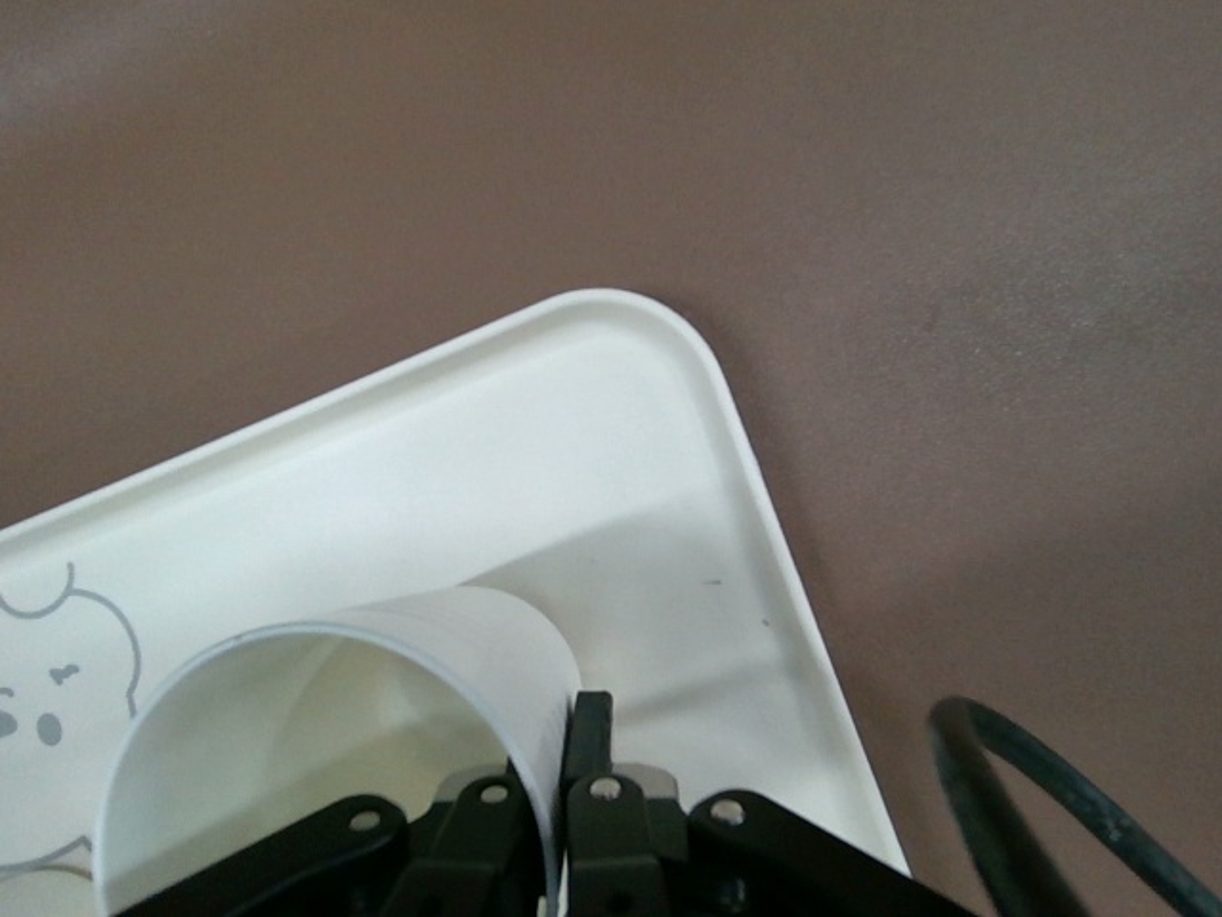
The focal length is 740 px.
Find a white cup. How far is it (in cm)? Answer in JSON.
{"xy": [379, 698], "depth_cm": 18.2}
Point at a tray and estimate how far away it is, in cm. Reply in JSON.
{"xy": [558, 459], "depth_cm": 19.5}
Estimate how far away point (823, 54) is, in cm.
19.0
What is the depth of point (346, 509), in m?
0.205
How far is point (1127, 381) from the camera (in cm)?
17.7
